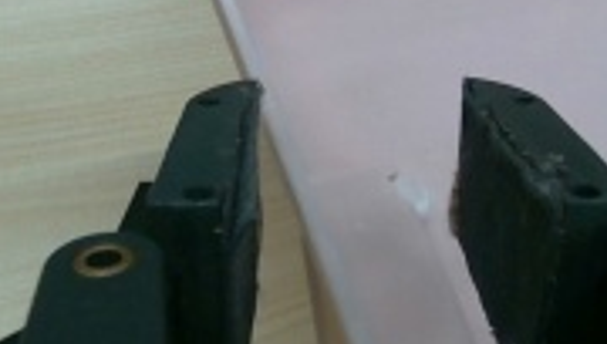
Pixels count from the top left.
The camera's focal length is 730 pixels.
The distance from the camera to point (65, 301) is 64 mm.
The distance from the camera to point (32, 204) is 220 mm.
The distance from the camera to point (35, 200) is 221 mm.
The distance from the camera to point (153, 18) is 254 mm.
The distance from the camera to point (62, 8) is 251 mm.
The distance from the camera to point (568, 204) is 72 mm.
